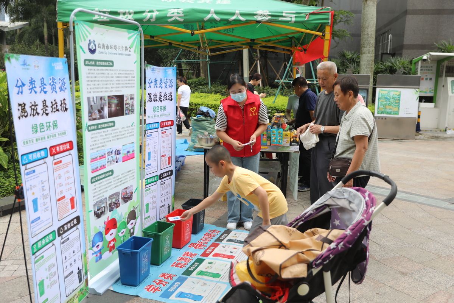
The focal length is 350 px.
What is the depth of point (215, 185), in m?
5.293
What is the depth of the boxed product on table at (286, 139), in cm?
523.4
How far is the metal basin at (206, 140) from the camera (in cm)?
506.4
